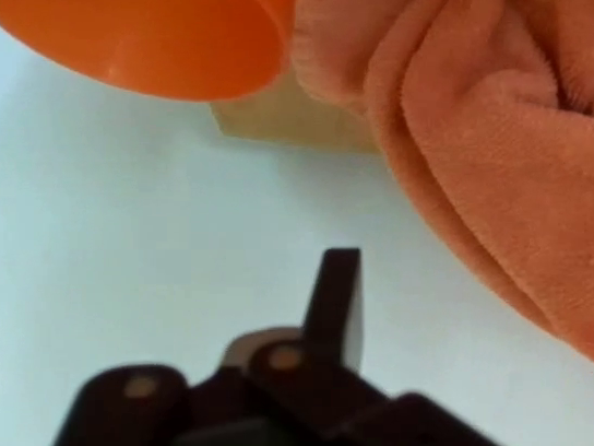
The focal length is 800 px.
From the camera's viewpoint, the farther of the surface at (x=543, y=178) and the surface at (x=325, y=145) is the surface at (x=325, y=145).
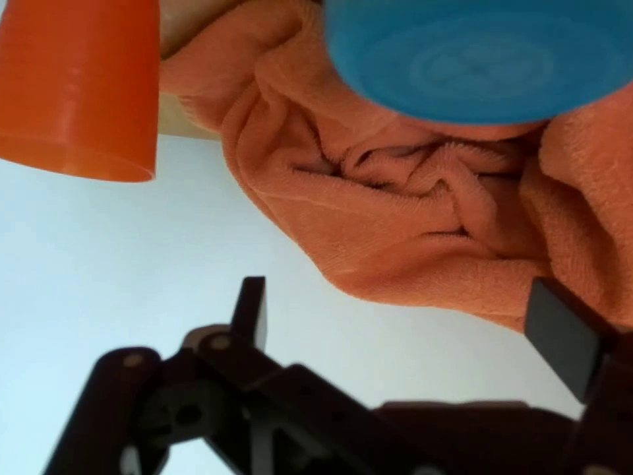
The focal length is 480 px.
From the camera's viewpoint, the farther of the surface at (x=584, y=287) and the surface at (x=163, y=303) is the surface at (x=163, y=303).
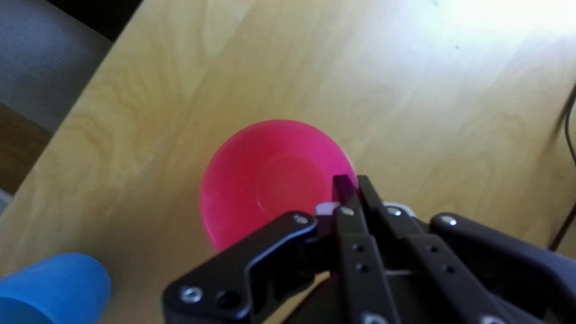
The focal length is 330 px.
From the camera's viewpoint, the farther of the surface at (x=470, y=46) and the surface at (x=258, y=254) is the surface at (x=470, y=46).
